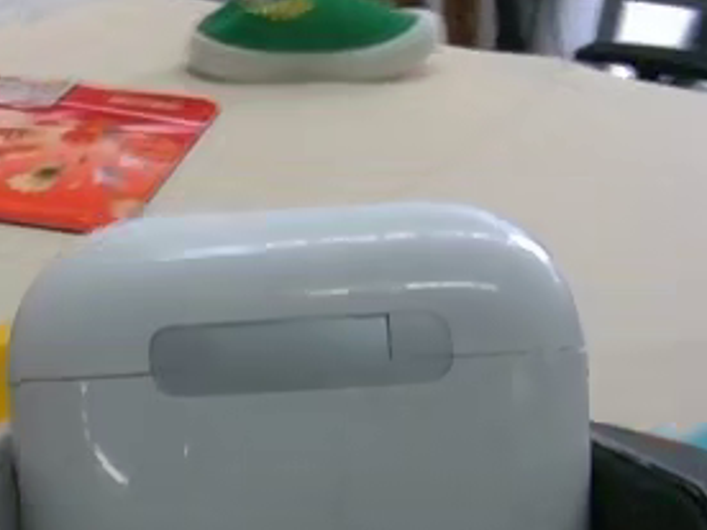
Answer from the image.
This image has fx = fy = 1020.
How far into the scene is the spot at pixel <49, 352>, counting from the camera? Reply in plain English. Its depth is about 3.3 inches.
Depth of the spot at pixel <213, 528> from the viewer? Reply in plain English. About 3.3 inches from the camera.
depth from camera for the spot at pixel <475, 239>
Reply in plain English. It's roughly 3.5 inches from the lens.
Please give distance of the spot at pixel <454, 331> from the spot at pixel <201, 26>. Reply in plain English. ~27.6 inches
